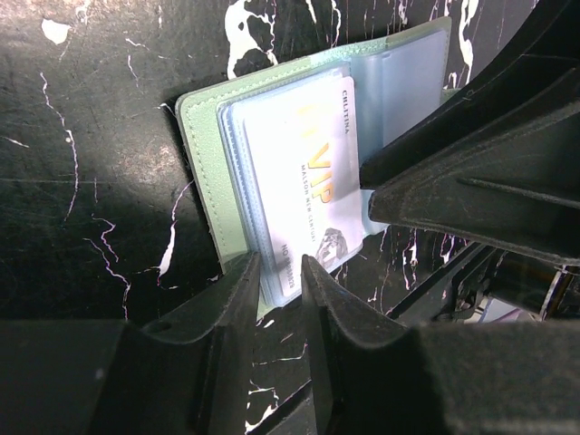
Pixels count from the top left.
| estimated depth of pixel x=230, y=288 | 101 mm |
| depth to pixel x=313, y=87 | 134 mm |
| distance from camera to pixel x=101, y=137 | 102 mm |
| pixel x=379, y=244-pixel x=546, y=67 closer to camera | pixel x=546, y=67 |
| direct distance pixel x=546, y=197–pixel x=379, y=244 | 108 mm |
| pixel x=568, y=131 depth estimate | 121 mm |
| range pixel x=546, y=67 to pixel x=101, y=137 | 168 mm |
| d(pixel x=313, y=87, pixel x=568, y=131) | 90 mm |
